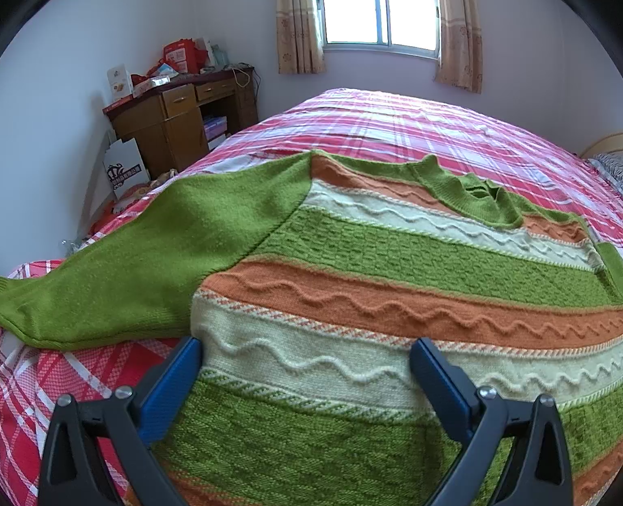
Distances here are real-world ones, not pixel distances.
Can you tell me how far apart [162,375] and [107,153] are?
5.738 feet

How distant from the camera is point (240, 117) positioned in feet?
5.602

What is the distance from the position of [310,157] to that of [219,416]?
209mm

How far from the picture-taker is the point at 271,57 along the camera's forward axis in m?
1.586

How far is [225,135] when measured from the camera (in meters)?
1.677

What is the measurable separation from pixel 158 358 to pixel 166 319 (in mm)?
21

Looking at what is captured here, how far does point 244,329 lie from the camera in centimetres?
10.6

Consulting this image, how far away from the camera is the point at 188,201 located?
170mm

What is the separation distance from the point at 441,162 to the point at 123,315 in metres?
0.361

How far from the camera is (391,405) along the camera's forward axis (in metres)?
0.083

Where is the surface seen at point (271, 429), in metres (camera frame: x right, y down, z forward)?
(-0.015, 0.067, 0.076)

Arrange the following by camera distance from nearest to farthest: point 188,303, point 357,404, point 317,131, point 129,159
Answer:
point 357,404
point 188,303
point 317,131
point 129,159

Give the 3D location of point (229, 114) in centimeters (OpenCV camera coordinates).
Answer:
(-63.4, -110.5, 167.1)

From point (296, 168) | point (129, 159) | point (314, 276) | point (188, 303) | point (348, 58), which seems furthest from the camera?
point (348, 58)

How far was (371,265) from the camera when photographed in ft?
0.455

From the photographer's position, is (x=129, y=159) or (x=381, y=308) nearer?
(x=381, y=308)

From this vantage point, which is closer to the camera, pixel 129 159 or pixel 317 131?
pixel 317 131

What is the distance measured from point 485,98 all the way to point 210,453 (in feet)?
7.596

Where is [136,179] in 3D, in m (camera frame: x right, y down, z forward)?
(-1.104, -0.490, 1.251)

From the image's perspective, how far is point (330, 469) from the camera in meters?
0.065

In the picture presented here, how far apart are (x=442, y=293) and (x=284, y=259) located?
0.091 m

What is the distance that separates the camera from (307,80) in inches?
66.43

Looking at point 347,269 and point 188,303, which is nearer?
point 188,303
